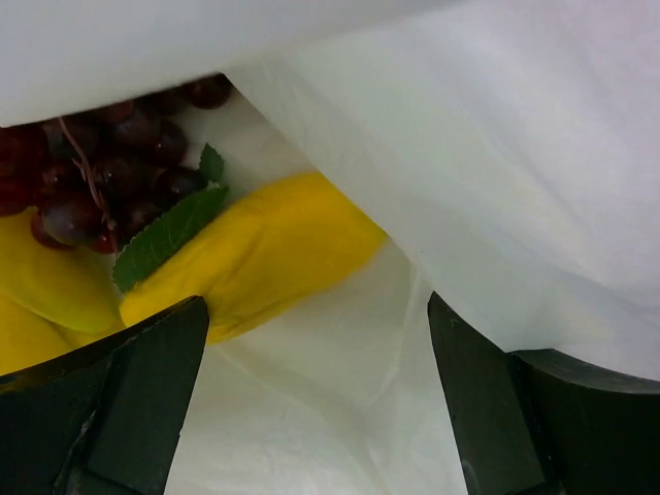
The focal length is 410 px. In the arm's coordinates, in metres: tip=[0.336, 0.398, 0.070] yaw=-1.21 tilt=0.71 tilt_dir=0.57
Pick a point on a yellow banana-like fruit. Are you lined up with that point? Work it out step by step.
Yellow banana-like fruit: at (259, 259)
Where the gripper would land if lowered vertically: (324, 293)
Error right in the picture: about -0.022 m
Error up in the picture: about 0.016 m
Picture right, in the arm's axes = (cos(yaw), sin(yaw)) = (cos(-1.21), sin(-1.21)) = (0.353, -0.936)
Picture up, in the arm's axes = (-sin(yaw), cos(yaw)) = (0.936, 0.353)
Move = error right * picture right + error up * picture up = -0.022 * (0.353, -0.936) + 0.016 * (0.936, 0.353) = (0.007, 0.026) m
Target = tip + move = (0.336, 0.398) + (0.007, 0.026) = (0.343, 0.424) m
Length of the move = sqrt(0.007^2 + 0.026^2) = 0.027 m
Lined up (within 0.02 m)? 0.027 >= 0.02, so no
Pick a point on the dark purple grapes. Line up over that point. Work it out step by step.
Dark purple grapes: at (114, 170)
Where the gripper would land if lowered vertically: (324, 293)
Error right in the picture: about -0.081 m
Error up in the picture: about 0.050 m
Picture right, in the arm's axes = (cos(yaw), sin(yaw)) = (cos(-1.21), sin(-1.21)) = (0.353, -0.936)
Picture up, in the arm's axes = (-sin(yaw), cos(yaw)) = (0.936, 0.353)
Move = error right * picture right + error up * picture up = -0.081 * (0.353, -0.936) + 0.050 * (0.936, 0.353) = (0.018, 0.093) m
Target = tip + move = (0.336, 0.398) + (0.018, 0.093) = (0.354, 0.491) m
Length of the move = sqrt(0.018^2 + 0.093^2) = 0.095 m
Lined up before the move (within 0.02 m)? 0.095 >= 0.02, so no
